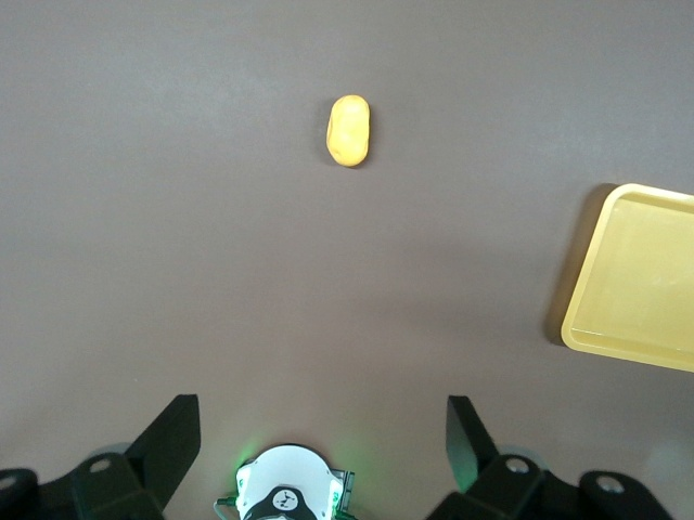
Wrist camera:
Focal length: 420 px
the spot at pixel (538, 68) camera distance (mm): 582
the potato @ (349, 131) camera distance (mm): 552
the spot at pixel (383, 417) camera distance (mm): 704
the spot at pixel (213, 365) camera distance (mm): 691
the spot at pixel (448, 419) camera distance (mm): 148
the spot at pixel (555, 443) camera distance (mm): 706
